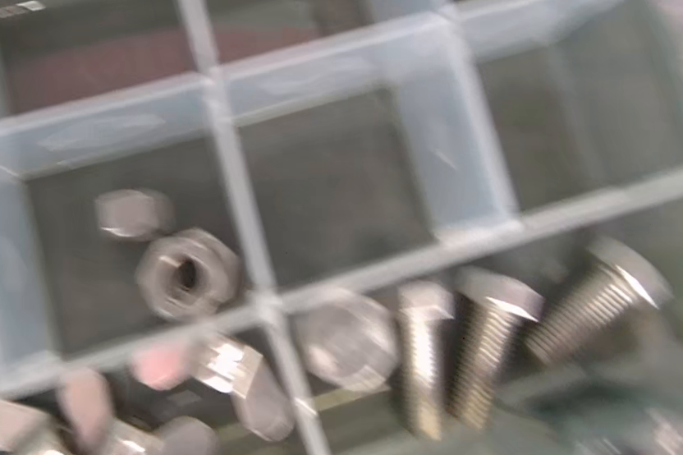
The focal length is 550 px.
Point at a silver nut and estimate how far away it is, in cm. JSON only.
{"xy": [133, 212], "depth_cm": 18.1}
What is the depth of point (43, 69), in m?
0.206
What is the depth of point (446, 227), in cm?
19.8
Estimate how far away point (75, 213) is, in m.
0.201
